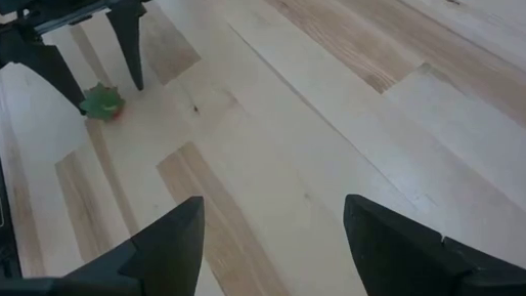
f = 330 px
Which way is the berry from the fingertips, left or right, and how far? 14.8 cm left
How far ahead of the fingertips is the berry, measured along the gripper's pointing direction? Approximately 21.9 cm
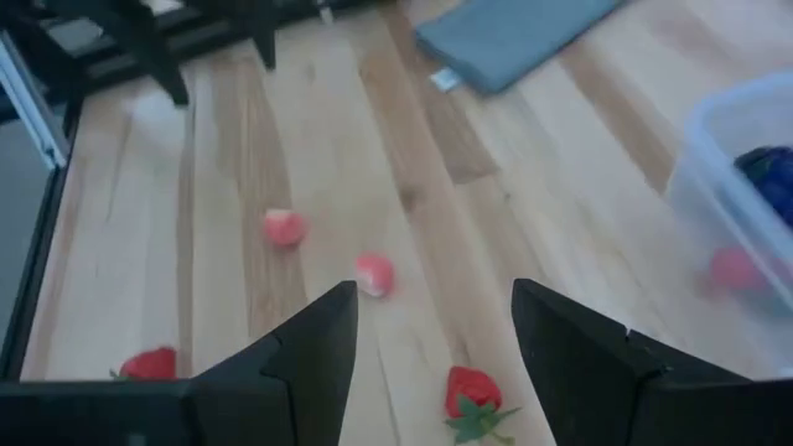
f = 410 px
Which way is the strawberry at column 472, row 395 from the fingertips, left or right, and how far? 3.0 cm right
How far ahead of the fingertips is the strawberry at column 472, row 395, measured along the gripper's pointing direction? Approximately 7.7 cm
